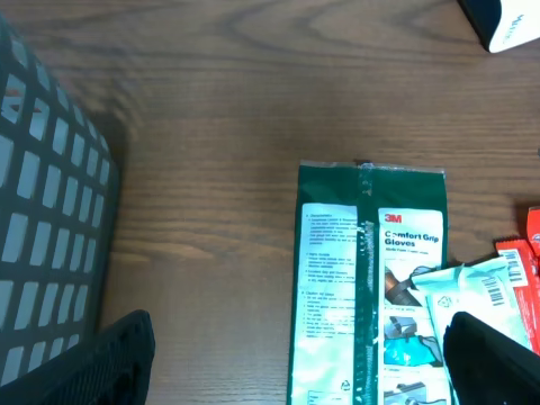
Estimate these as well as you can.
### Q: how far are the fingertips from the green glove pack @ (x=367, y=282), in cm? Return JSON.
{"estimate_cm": 23.2}

